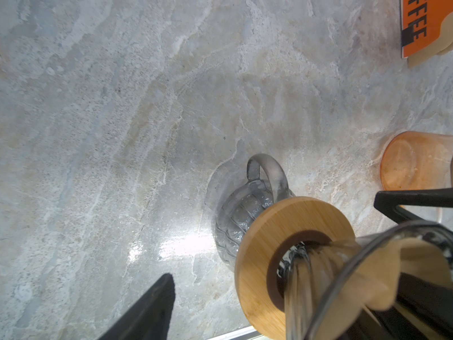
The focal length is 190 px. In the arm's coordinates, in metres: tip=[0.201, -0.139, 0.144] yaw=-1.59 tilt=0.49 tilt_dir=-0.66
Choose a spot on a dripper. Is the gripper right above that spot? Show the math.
Dripper: pixel (274, 224)
Spot straight below the gripper: (211, 211)
Error right in the image: about 0.029 m
Error up in the image: about 0.017 m, ignoring height (the point only appears below the landing spot because of the viewpoint)
Image right, in the arm's axes = (cos(yaw), sin(yaw)) = (cos(-1.59), sin(-1.59)) = (-0.019, -1.000)
Image up, in the arm's axes = (-sin(yaw), cos(yaw)) = (1.000, -0.019)
Move = error right * image right + error up * image up = 0.029 * (-0.019, -1.000) + 0.017 * (1.000, -0.019) = (0.016, -0.029) m
Goal = tip + move = (0.201, -0.139) + (0.016, -0.029) = (0.217, -0.168) m
Length of the move = sqrt(0.016^2 + (-0.029)^2) = 0.033 m
Lined up (within 0.02 m)? 0.033 >= 0.02, so no
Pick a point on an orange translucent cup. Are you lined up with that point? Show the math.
Orange translucent cup: pixel (413, 161)
Spot straight below the gripper: (211, 211)
Error right in the image: about 0.260 m
Error up in the image: about 0.053 m
Image right, in the arm's axes = (cos(yaw), sin(yaw)) = (cos(-1.59), sin(-1.59)) = (-0.019, -1.000)
Image up, in the arm's axes = (-sin(yaw), cos(yaw)) = (1.000, -0.019)
Move = error right * image right + error up * image up = 0.260 * (-0.019, -1.000) + 0.053 * (1.000, -0.019) = (0.048, -0.261) m
Goal = tip + move = (0.201, -0.139) + (0.048, -0.261) = (0.249, -0.400) m
Length of the move = sqrt(0.048^2 + (-0.261)^2) = 0.265 m
Lined up (within 0.02 m)? 0.265 >= 0.02, so no
